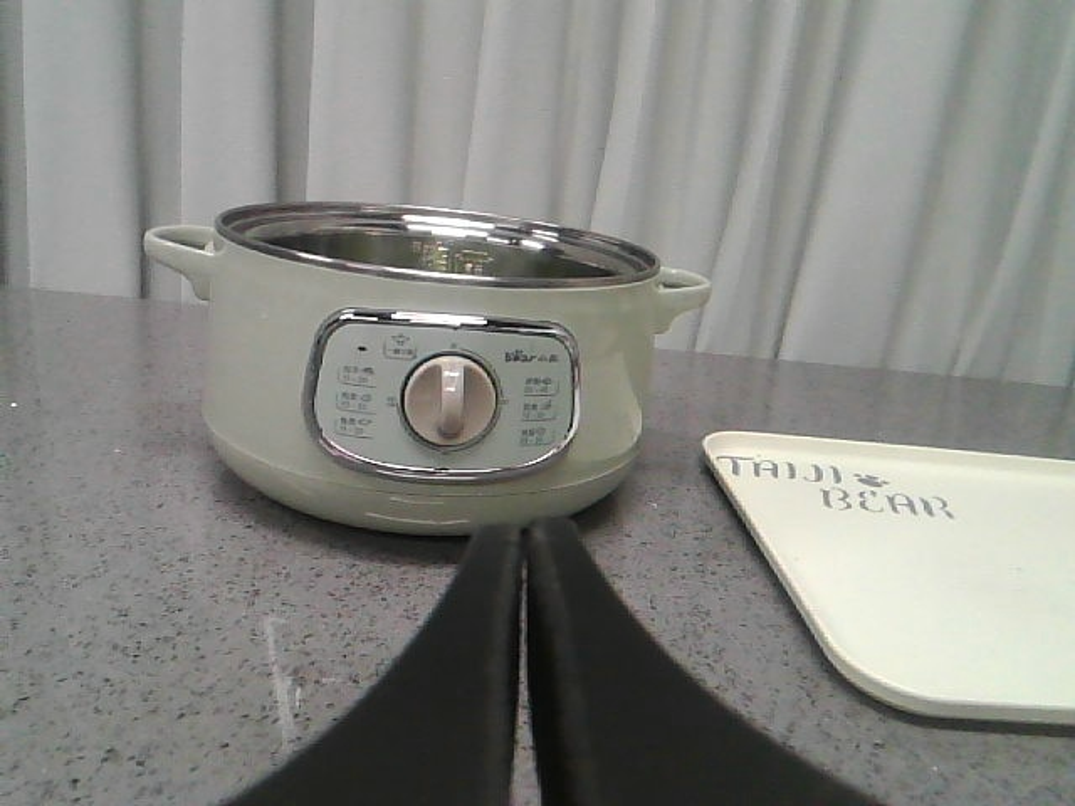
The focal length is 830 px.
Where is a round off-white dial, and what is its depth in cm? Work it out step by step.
Location: (449, 395)
Opposite edges: (403, 400), (496, 400)
Span in pixels = 496 - 403 = 93 px
Actual span ≈ 3.9 cm
Depth = focal length * actual span / span in pixels = 830 * 3.9 / 93 = 34.8 cm
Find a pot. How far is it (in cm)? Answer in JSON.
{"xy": [424, 370], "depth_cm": 34.3}
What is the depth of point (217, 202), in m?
0.765
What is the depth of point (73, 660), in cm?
29.9
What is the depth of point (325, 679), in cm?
30.2
